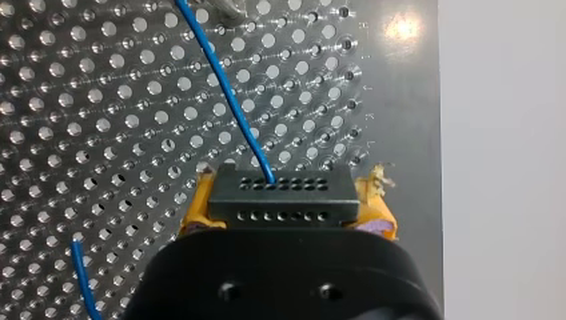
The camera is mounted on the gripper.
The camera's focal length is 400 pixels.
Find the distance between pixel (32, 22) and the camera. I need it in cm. 25.5 cm, roughly.
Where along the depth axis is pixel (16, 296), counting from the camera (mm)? Pixel (16, 296) sits about 314 mm away.
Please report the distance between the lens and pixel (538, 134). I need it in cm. It's 29.5 cm away.
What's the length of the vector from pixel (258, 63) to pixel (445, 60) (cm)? About 12.8 cm.
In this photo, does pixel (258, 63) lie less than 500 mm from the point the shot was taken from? Yes.
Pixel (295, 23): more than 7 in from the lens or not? Yes.
